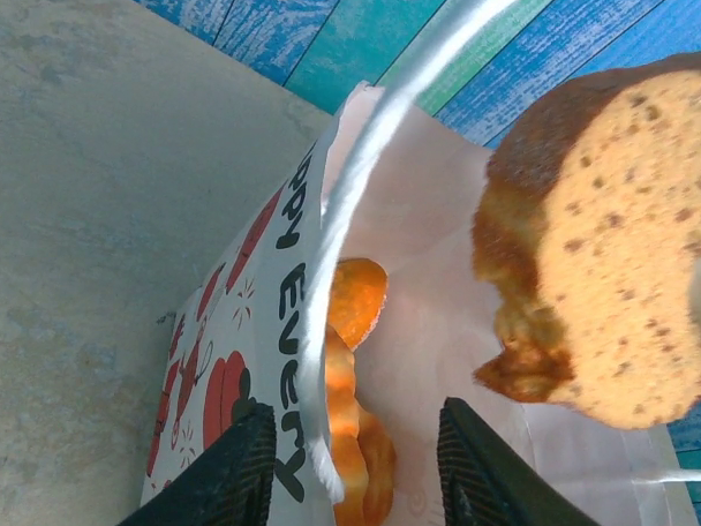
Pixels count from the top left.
Roughly how far is the spot at (87, 158) from the spot at (216, 481) in the actual scene? (in cm) Number only.
39.0

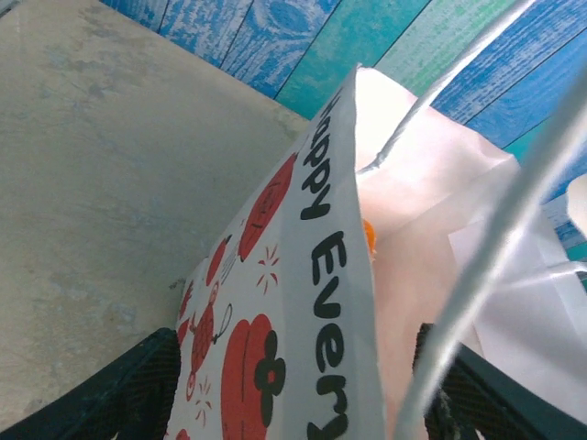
Roughly how far is the spot at (363, 159) from the spot at (252, 290) in the actual scene? (in cm) Number only.
9.4

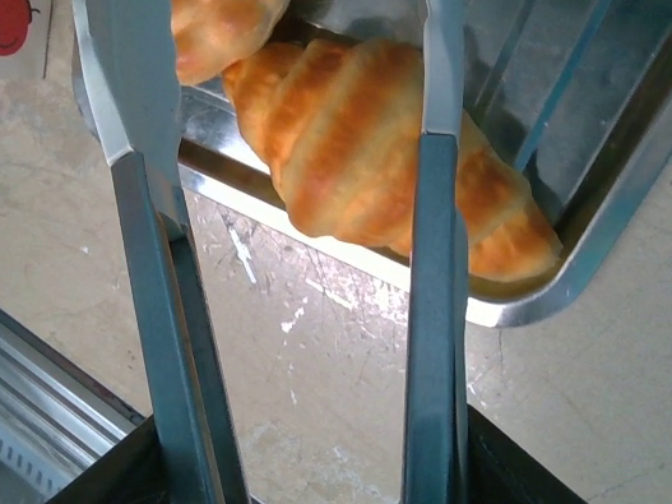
Roughly how far is the spot at (554, 97) from the spot at (70, 340) in the actual scene? (in cm) Number only.
31.8

